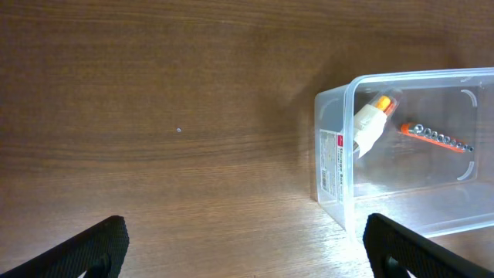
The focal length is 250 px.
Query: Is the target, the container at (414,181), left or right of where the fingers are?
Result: The container at (414,181) lies to the gripper's right.
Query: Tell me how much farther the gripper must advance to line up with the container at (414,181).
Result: The forward distance from the fingertips along the gripper's axis to the container at (414,181) is 254 mm.
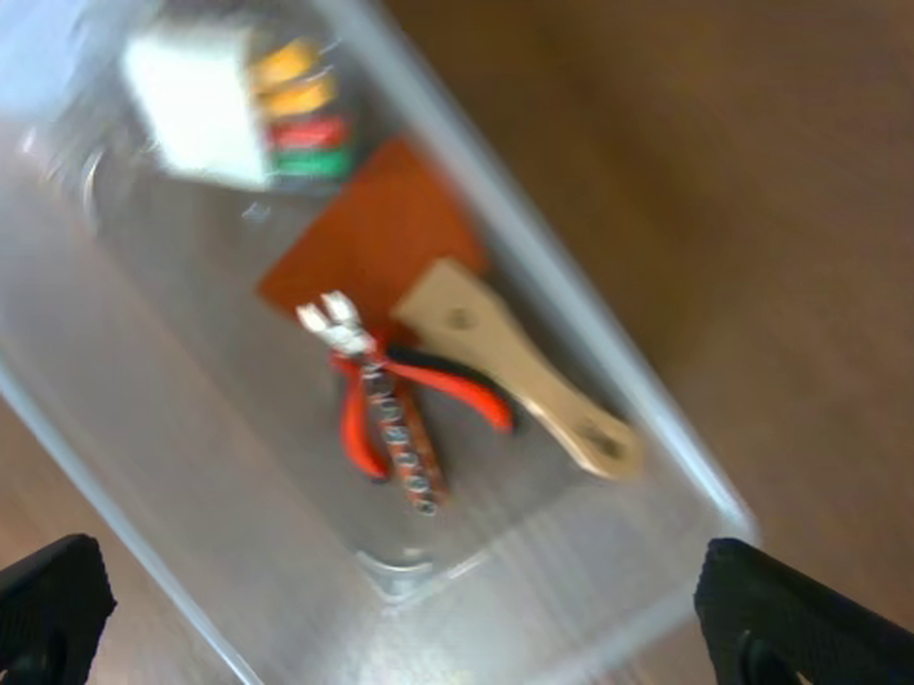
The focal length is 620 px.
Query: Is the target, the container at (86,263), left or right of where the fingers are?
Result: The container at (86,263) lies to the gripper's left.
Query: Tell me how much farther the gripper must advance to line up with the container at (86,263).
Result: The forward distance from the fingertips along the gripper's axis to the container at (86,263) is 241 mm.
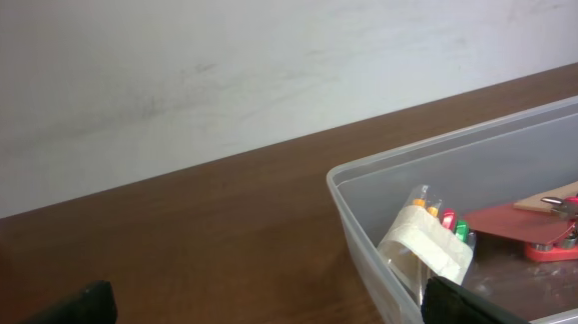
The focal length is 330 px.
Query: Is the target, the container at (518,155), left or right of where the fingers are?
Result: The container at (518,155) lies to the gripper's right.
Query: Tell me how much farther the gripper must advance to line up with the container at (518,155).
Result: The forward distance from the fingertips along the gripper's axis to the container at (518,155) is 225 mm.
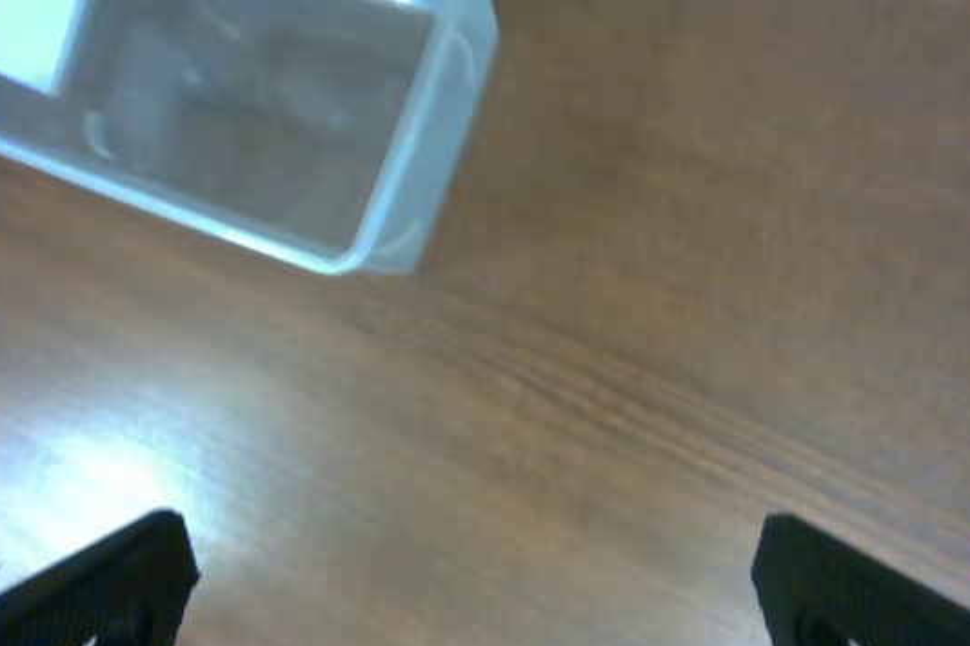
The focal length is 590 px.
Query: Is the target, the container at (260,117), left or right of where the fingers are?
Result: The container at (260,117) lies to the gripper's left.
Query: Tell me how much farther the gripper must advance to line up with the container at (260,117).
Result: The forward distance from the fingertips along the gripper's axis to the container at (260,117) is 351 mm.
